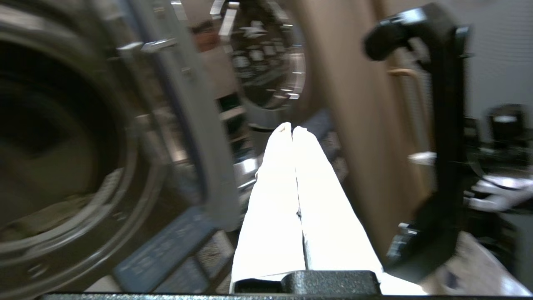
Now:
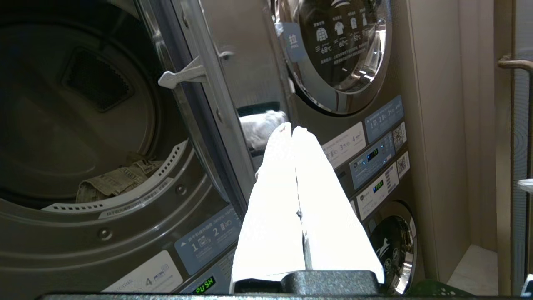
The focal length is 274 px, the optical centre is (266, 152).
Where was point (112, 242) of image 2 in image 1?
[47, 276]
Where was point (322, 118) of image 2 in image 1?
[257, 134]
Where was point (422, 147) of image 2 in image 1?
[355, 152]
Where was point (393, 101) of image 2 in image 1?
[317, 114]
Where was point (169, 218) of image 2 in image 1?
[109, 244]
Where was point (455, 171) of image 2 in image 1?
[390, 171]
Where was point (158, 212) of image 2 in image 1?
[96, 240]
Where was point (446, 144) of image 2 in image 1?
[377, 147]
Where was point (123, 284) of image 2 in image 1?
out of view
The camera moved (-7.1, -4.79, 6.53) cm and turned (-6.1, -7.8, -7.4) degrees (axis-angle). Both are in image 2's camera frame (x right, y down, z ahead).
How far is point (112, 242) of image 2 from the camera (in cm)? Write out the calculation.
In image 1: (47, 276)
Lens distortion: small
With the camera's turn undone = (47, 276) rotated by (6.1, 7.8, 7.4) degrees = (98, 210)
Shift in y = 210 − 242 = -32 px
Pixels from centre = 210 − 152 = 58 px
Depth = (focal length × move down − pixels from centre × move ahead) ÷ shift = (274 × (-4.79) − 58 × 6.53) ÷ (-32) = (-1312.46 − 378.74) ÷ (-32) = -1691.2 ÷ (-32) = 52.9 cm
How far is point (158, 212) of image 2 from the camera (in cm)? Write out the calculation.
In image 1: (96, 240)
Lens distortion: small
With the camera's turn undone = (96, 240) rotated by (6.1, 7.8, 7.4) degrees = (140, 186)
Shift in y = 186 − 212 = -26 px
Pixels from centre = 186 − 152 = 34 px
Depth = (focal length × move down − pixels from centre × move ahead) ÷ shift = (274 × (-4.79) − 34 × 6.53) ÷ (-26) = (-1312.46 − 222.02) ÷ (-26) = -1534.48 ÷ (-26) = 59.0 cm
